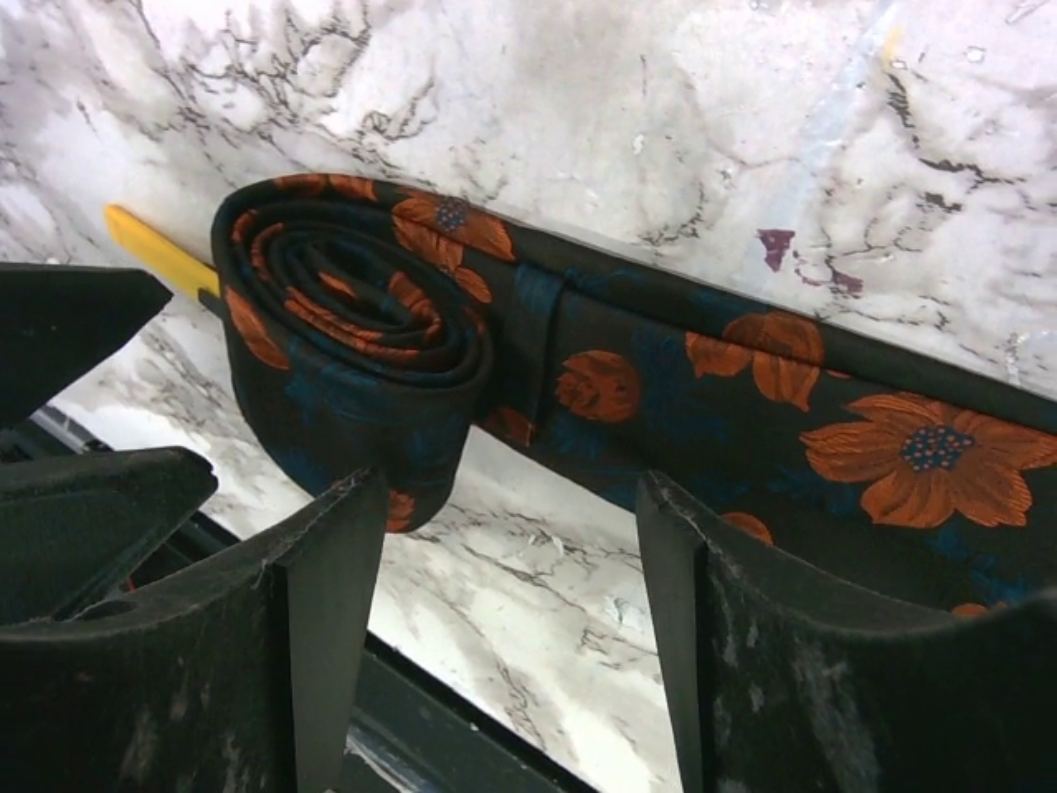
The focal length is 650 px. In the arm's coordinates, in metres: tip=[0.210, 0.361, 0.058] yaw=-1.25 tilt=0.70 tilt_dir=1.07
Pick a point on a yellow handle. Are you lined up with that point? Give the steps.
Yellow handle: at (170, 263)
Spot straight below the gripper: (569, 436)
Gap right in the picture ≈ -0.164 m
Gap up in the picture ≈ 0.035 m
Picture right, in the arm's axes = (cos(yaw), sin(yaw)) = (cos(-1.25), sin(-1.25)) = (0.315, -0.949)
Picture up, in the arm's axes = (-sin(yaw), cos(yaw)) = (0.949, 0.315)
Move = gap right × picture right + gap up × picture up = -0.164 × (0.315, -0.949) + 0.035 × (0.949, 0.315) = (-0.018, 0.167) m
Goal = tip + move = (0.210, 0.361) + (-0.018, 0.167) = (0.192, 0.528) m
Distance to move = √((-0.018)² + 0.167²) = 0.168 m
Lined up (within 0.02 m)? 0.168 ≥ 0.02, so no
